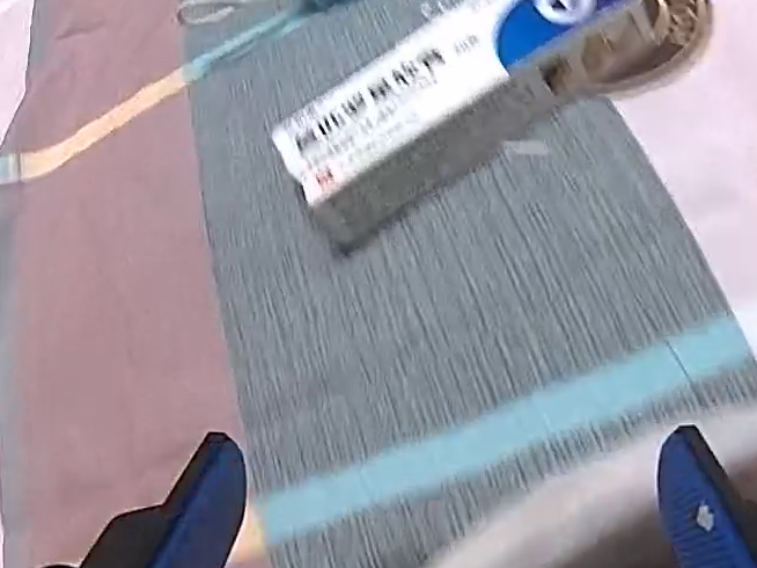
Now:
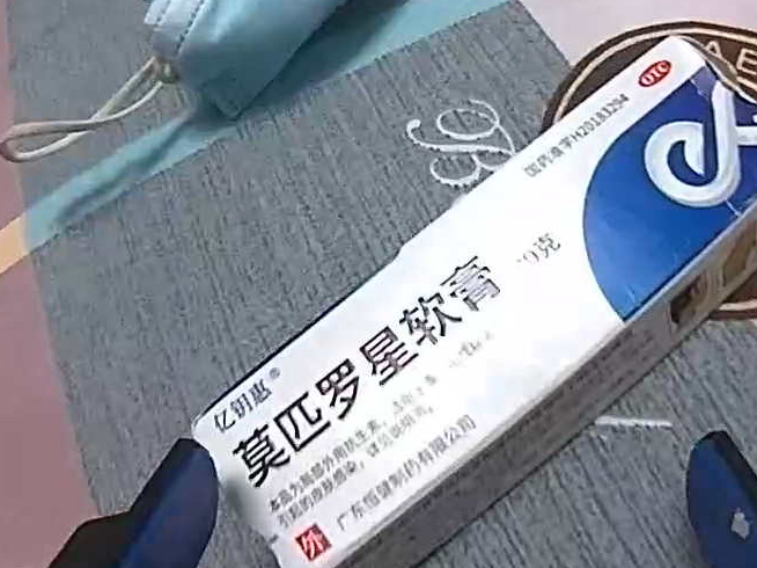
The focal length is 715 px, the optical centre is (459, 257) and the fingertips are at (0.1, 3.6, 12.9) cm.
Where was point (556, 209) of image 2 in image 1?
[482, 25]
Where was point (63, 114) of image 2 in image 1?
out of view
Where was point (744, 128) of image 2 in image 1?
out of view
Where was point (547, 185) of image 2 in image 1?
[480, 15]
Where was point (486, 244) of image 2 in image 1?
[440, 41]
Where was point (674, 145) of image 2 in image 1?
out of view
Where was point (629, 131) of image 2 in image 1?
out of view
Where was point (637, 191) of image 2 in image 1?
[529, 17]
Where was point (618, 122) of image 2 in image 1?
out of view
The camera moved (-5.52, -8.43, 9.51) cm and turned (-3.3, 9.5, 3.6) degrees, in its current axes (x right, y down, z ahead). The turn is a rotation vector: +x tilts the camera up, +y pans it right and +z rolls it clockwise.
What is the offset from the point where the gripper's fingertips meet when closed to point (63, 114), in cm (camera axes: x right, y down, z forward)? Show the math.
Match in image 1: out of view, so can't triangulate
Depth ~ 19.4 cm
Right of the camera ~ -12.3 cm
Down from the camera ~ -4.4 cm
From the fingertips = (right, down, depth) - fingertips = (-12.3, -4.4, 19.4) - (0.1, 3.6, 12.9) = (-12.4, -8.0, 6.5) cm
Is that point where the fingertips would close? no
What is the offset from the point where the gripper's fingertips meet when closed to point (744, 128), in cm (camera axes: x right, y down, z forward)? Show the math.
Match in image 1: out of view, so can't triangulate
Depth ~ 13.8 cm
Right of the camera ~ 5.9 cm
Down from the camera ~ -2.7 cm
From the fingertips = (right, down, depth) - fingertips = (5.9, -2.7, 13.8) - (0.1, 3.6, 12.9) = (5.8, -6.3, 0.9) cm
Is that point where the fingertips would close? no
